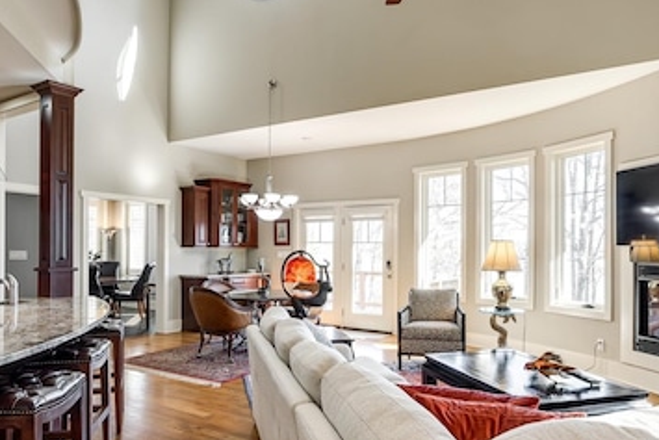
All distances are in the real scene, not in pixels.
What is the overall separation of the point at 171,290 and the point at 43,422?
5.62 m

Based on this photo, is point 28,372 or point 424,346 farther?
point 424,346

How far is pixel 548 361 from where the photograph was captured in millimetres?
3071

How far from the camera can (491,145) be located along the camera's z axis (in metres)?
6.10

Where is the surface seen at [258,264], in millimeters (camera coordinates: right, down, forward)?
(-1204, 781, 8466)

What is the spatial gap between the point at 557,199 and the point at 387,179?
8.17 ft

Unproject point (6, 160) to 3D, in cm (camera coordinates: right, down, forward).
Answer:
(-364, -66, 567)

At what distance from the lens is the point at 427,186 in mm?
6854

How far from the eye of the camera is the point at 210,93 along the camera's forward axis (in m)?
7.10

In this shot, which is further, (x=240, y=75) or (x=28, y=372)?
(x=240, y=75)

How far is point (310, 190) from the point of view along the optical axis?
803 centimetres

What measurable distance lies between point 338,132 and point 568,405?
184 inches

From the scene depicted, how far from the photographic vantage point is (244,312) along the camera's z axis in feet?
17.9

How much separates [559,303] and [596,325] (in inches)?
20.7

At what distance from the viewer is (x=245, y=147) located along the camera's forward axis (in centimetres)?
779

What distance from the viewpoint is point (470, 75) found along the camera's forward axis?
4.81 metres

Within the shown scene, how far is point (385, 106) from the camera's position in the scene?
5447 millimetres

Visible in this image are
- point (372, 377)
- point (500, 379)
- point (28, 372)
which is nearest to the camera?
point (372, 377)

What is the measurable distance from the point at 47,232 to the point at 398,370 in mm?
3503

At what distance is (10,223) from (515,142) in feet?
21.3

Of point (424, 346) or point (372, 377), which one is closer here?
point (372, 377)

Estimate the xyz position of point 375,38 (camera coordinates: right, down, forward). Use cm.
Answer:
(52, -200, 553)

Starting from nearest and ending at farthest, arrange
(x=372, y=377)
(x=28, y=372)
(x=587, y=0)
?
(x=372, y=377)
(x=28, y=372)
(x=587, y=0)
